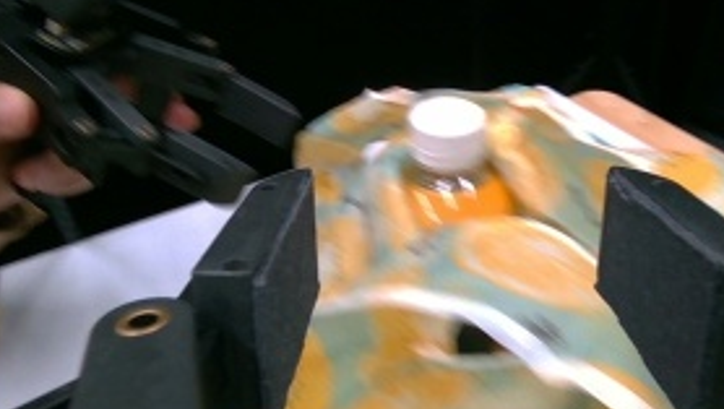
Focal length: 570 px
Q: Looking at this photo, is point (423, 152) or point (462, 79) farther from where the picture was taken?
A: Point (462, 79).
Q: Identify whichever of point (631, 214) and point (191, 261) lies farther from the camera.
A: Point (191, 261).
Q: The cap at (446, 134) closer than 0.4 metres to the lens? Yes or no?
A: Yes.
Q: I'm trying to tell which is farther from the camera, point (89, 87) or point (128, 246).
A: Point (128, 246).
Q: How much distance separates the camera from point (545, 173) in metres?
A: 0.234 metres.
